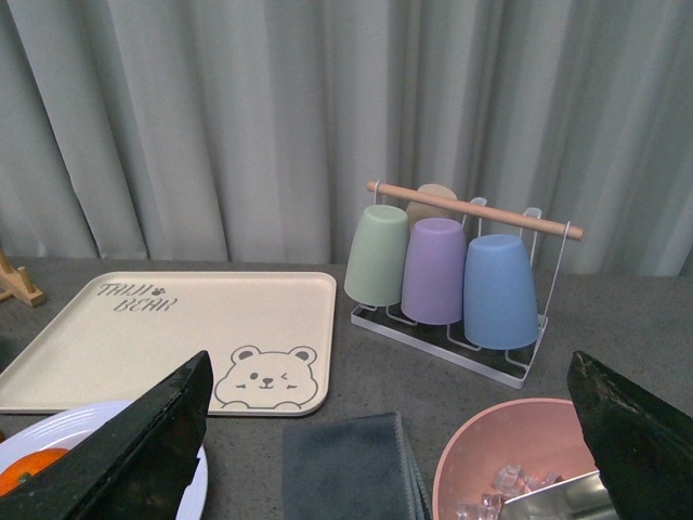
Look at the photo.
Operator: How far should the hand move laterally to line up with the plate near (63, 430) in mm?
Robot: Left: 285 mm.
Operator: You're looking through the wrist camera. How would you move to aim straight at the orange in mm?
Robot: Left: 263 mm / down: 246 mm.
Operator: What's the lateral misalignment of the grey cloth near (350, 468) relative to the jaws in mm?
Robot: Left: 6 mm.
Operator: from the fingertips, is the pink bowl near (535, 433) under 120 mm away
Return a boolean.
Robot: False
Operator: Distance from the jaw tips to the orange along the approach axis in mm?
Robot: 147 mm.
Operator: Please estimate how far the grey cloth lies ahead of the gripper tips along its pointing axis. Use mm.
Robot: 164 mm.
